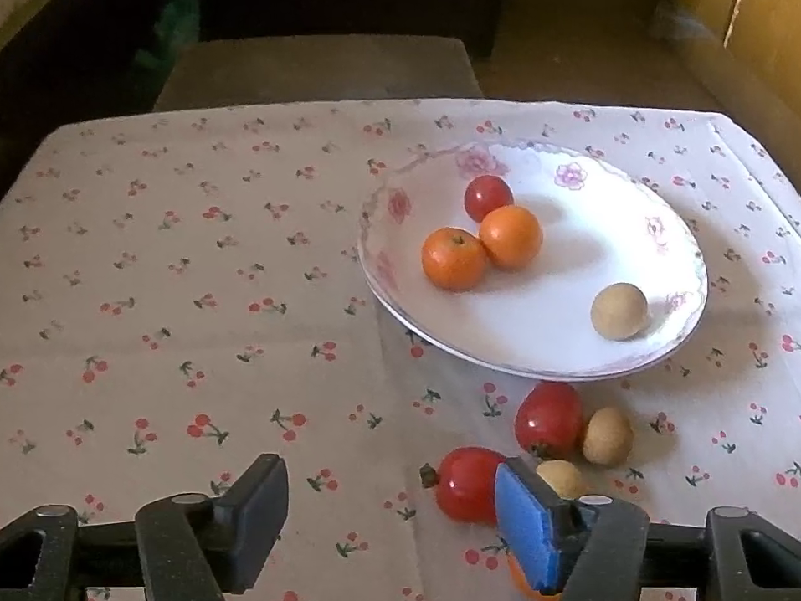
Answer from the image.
[request] Suppose the arm on whichever side of the frame is closer handles the white floral plate near (608, 230). Is that the left-side arm?
[reply] no
[request] If this photo is mirrored horizontally, which side of the small tan fruit near (608, 434) will the orange near (450, 254) be on, right or left?
[reply] right
[request] Seen from the camera, does reaching the small tan fruit near (608, 434) from its right put the hand between the orange near (450, 254) and the small tan fruit near (608, 434)?
[reply] no
